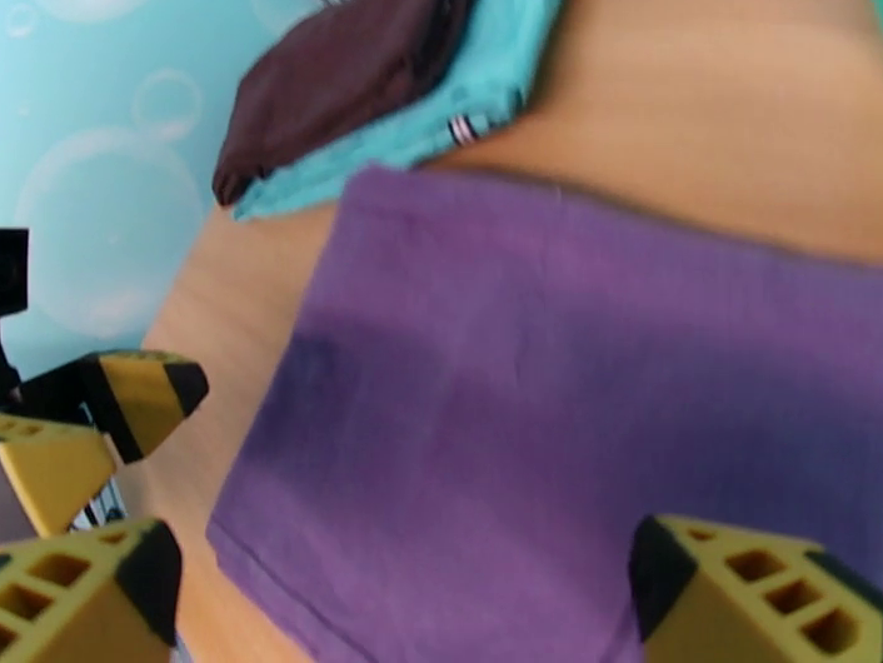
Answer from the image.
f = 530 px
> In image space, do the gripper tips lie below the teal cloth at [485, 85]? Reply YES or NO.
YES
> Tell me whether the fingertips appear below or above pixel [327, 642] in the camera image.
Above
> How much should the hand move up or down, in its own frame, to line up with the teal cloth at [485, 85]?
2.4 in up
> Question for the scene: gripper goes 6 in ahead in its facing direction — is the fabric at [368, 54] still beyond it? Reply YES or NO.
YES
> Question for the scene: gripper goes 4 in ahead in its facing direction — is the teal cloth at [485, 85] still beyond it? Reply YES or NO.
YES
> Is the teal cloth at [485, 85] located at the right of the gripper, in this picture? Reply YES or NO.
YES
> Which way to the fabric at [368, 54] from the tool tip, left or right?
Left
